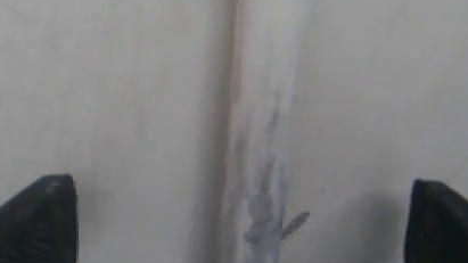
**Estimate the distance between the fingertips and the drumstick near column 269, row 107. [m]**
I estimate 0.025 m.

